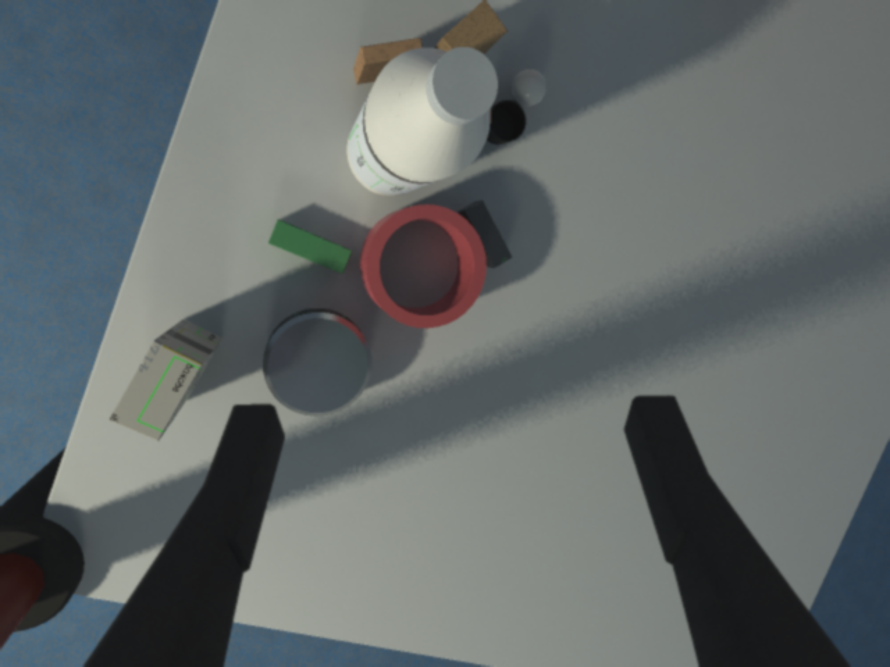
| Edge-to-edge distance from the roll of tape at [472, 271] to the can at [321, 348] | 25 millimeters |
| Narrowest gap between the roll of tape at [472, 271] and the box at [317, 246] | 9 millimeters |
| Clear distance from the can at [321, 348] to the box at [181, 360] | 34 millimeters |
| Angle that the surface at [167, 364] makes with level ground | 0 deg |
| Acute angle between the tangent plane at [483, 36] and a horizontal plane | 0 deg |
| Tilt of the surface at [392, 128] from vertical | 26 deg |
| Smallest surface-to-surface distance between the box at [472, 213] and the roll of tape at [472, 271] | 6 millimeters |
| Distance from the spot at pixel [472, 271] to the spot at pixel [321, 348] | 134 millimeters |
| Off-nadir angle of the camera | 18 deg |
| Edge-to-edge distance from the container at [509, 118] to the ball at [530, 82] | 6 millimeters |
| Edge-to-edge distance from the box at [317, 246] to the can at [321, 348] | 32 millimeters |
